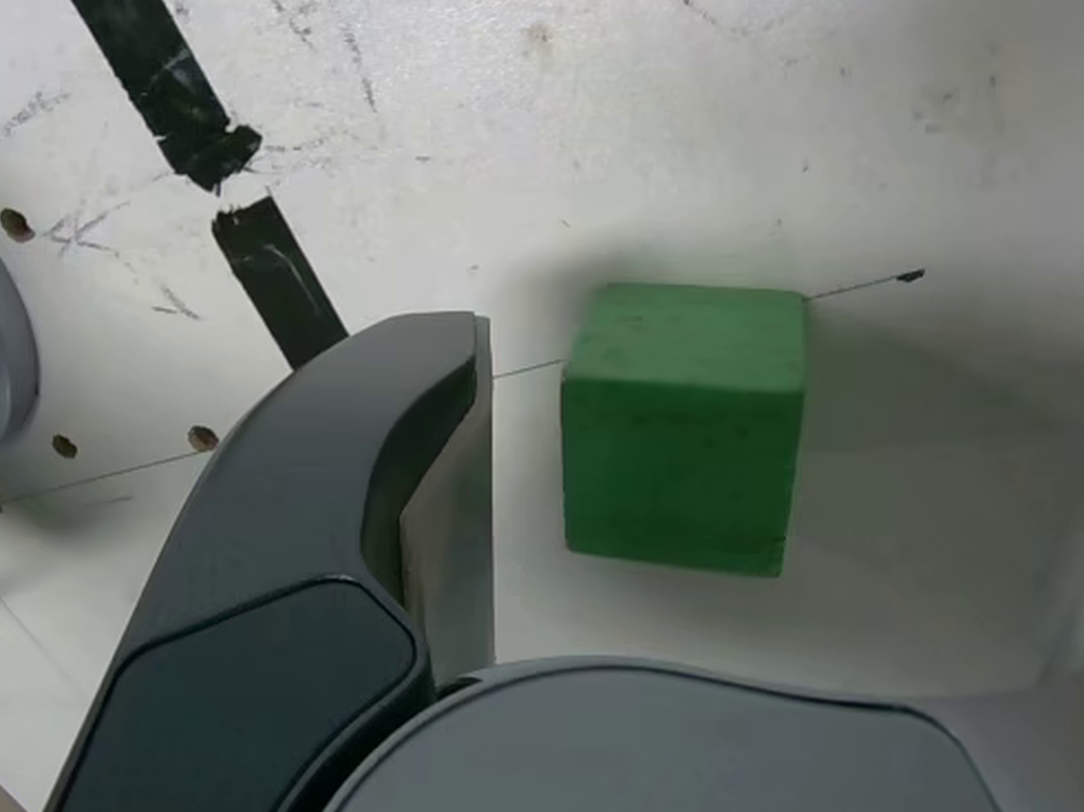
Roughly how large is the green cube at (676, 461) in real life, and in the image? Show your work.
Actual span ≈ 5.2 cm
Endpoints: (668, 562), (691, 288)
Span in the image = sqrt((691 - 668)^2 + (562 - 288)^2) = 275 px
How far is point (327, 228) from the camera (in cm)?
18.3
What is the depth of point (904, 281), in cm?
15.4
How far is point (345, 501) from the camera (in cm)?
8.2
